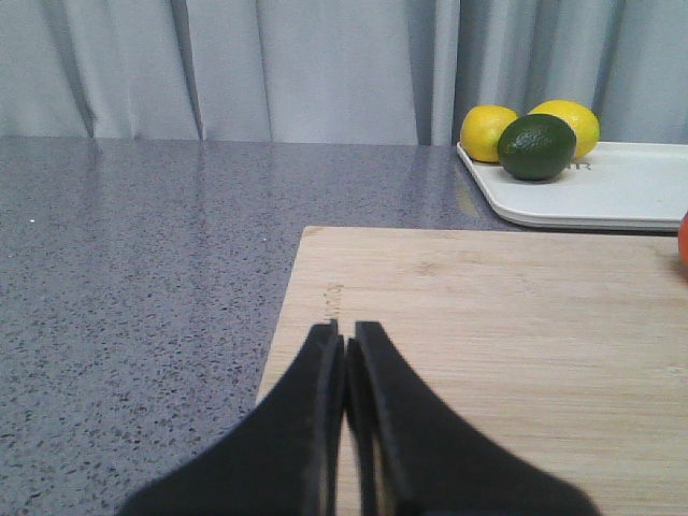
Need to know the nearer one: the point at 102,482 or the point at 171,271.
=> The point at 102,482
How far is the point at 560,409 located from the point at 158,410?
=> 0.162 meters
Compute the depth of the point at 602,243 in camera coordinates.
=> 0.354 meters
